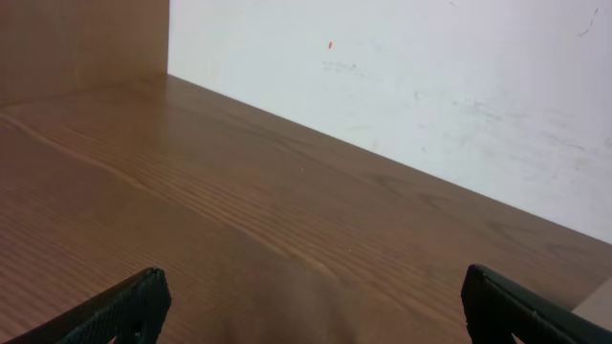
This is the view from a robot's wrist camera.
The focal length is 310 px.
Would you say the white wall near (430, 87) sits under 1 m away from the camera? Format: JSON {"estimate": true}
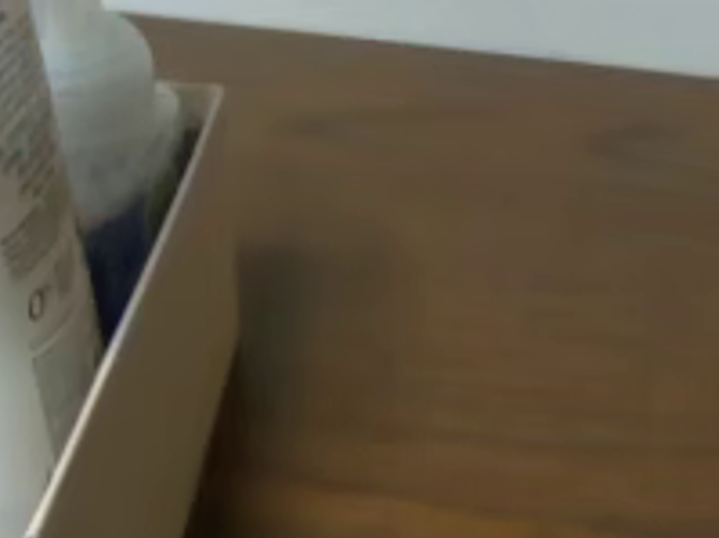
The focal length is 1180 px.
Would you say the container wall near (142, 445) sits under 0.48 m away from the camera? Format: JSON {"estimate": true}
